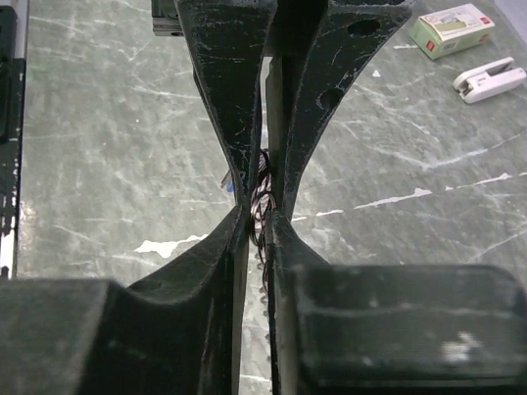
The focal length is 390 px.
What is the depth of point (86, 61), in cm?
46.5
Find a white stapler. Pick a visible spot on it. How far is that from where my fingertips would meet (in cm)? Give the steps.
Where the fingertips would meet: pixel (264, 210), depth ~ 14.9 cm
White stapler: pixel (484, 81), depth ~ 50.7 cm
Forward = object depth - fingertip depth = 50.7 - 14.9 = 35.8 cm
Right of the fingertips ~ 28.4 cm
Down from the fingertips ~ -13.0 cm
Straight-line distance = sqrt(forward**2 + right**2 + down**2) = sqrt(35.8**2 + 28.4**2 + (-13.0)**2) = 47.5 cm
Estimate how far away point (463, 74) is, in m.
0.511
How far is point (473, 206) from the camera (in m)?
0.444
